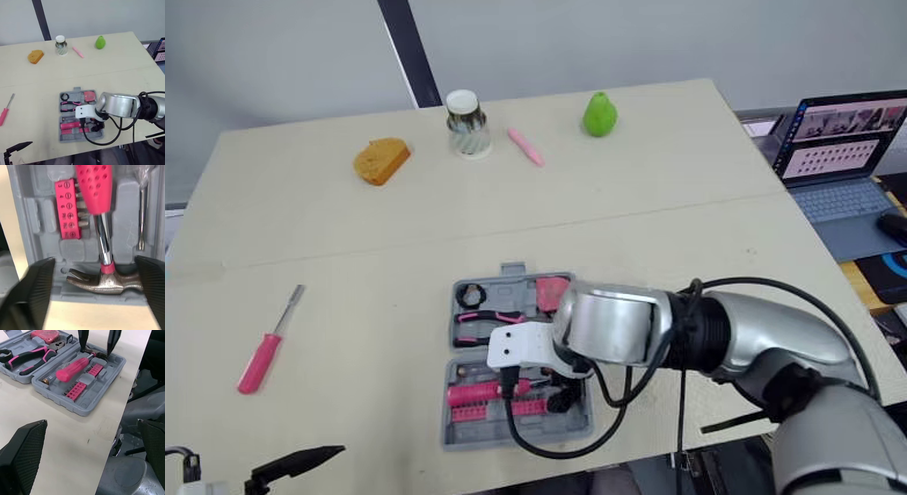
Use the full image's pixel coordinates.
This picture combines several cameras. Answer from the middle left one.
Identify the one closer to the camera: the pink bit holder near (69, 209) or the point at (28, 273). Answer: The point at (28, 273)
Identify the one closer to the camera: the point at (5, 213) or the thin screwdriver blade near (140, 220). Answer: The thin screwdriver blade near (140, 220)
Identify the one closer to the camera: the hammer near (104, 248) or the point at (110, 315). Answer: The hammer near (104, 248)
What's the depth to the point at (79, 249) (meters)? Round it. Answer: 0.12 m
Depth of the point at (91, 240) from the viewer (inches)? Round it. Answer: 5 in
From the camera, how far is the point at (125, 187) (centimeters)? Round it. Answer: 10 cm
